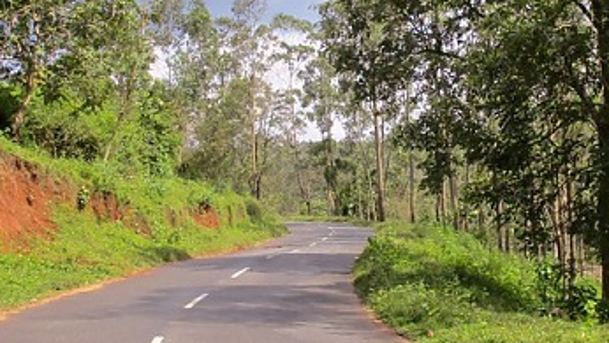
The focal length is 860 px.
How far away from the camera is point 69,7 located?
24497 mm

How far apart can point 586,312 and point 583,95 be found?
426 cm

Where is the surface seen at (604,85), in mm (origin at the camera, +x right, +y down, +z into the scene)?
(5000, -1437, 13727)

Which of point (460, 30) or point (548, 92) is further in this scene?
point (460, 30)

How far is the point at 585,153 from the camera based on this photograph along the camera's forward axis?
1675 centimetres

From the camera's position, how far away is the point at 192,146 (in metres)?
51.9

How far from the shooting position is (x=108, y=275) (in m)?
22.2

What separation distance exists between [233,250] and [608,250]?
76.0 feet

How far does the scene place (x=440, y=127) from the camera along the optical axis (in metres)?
17.7

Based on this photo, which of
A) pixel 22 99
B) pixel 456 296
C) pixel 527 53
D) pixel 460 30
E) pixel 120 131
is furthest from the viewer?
pixel 120 131

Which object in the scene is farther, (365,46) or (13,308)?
(365,46)

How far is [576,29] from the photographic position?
43.6 ft

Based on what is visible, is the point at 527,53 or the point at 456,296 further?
the point at 456,296

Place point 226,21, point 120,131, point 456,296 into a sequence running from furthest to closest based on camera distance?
point 226,21
point 120,131
point 456,296

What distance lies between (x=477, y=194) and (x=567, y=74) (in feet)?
12.4

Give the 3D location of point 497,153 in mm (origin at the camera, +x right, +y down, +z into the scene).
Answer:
(3734, -339, 16240)

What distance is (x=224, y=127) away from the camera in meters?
54.5

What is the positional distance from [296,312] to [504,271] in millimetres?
7666

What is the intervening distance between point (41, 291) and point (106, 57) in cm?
982

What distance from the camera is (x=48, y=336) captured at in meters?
12.3

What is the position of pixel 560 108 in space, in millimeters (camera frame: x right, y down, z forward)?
(4469, -1105, 14485)

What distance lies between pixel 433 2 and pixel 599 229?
6.58 m

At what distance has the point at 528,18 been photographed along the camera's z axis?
1300cm
